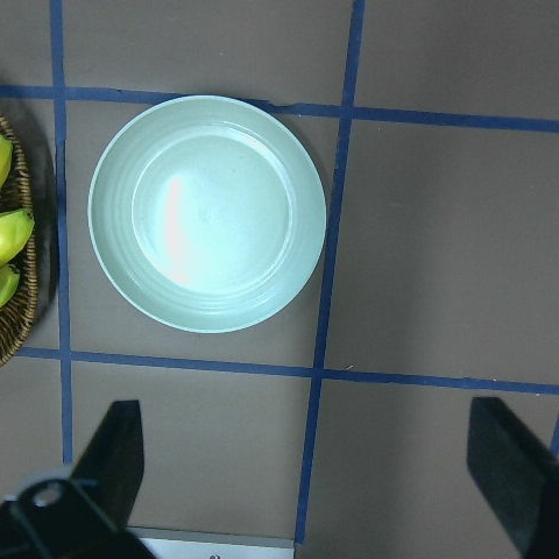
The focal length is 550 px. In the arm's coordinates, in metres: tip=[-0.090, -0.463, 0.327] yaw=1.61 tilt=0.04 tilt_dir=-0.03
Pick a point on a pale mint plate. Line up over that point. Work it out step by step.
Pale mint plate: pixel (207, 206)
Going straight down, the gripper lands at: (287, 231)
Error right in the image: about -0.068 m
Error up in the image: about 0.022 m
Image right, in the arm's axes = (cos(yaw), sin(yaw)) = (cos(1.61), sin(1.61)) = (-0.039, 0.999)
Image up, in the arm's axes = (-sin(yaw), cos(yaw)) = (-0.999, -0.039)
Move = error right * image right + error up * image up = -0.068 * (-0.039, 0.999) + 0.022 * (-0.999, -0.039) = (-0.019, -0.069) m
New position = tip + move = (-0.090, -0.463) + (-0.019, -0.069) = (-0.109, -0.532) m
Length of the move = sqrt((-0.019)^2 + (-0.069)^2) = 0.072 m
Lined up already (within 0.02 m)? 0.072 >= 0.02, so no
